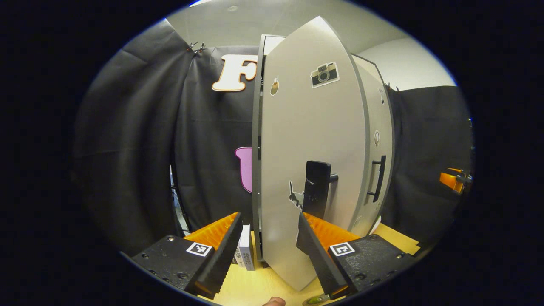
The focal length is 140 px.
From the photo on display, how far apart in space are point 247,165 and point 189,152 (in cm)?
30.1

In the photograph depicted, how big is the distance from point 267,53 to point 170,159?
1.993 feet

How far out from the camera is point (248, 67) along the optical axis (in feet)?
1.932

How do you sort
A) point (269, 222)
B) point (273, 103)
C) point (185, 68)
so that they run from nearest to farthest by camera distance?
point (273, 103) < point (269, 222) < point (185, 68)

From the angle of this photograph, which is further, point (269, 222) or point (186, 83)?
point (186, 83)

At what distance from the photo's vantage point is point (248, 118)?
0.636 meters

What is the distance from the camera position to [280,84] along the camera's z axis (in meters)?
0.237

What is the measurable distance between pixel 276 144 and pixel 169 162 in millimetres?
520

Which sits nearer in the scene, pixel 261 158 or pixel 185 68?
pixel 261 158

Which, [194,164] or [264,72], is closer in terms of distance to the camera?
[264,72]

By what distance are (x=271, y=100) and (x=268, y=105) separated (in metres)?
0.016

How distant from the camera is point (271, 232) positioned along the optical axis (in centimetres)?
28.2

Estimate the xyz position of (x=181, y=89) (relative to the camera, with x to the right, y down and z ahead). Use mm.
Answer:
(-473, -394, 512)

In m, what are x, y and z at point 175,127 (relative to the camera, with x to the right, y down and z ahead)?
(-0.463, -0.152, 0.525)

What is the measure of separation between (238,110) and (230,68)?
0.301 metres

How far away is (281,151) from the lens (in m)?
0.243

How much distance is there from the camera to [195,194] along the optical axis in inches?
23.08

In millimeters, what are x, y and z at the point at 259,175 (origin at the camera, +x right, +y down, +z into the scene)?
(-30, 54, 316)

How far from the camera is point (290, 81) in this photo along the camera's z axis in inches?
8.26

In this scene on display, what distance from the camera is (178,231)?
1.511ft

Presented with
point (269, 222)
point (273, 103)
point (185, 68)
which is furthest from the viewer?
point (185, 68)

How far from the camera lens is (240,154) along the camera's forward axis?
64.6 cm

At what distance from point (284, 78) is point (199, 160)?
0.570 metres
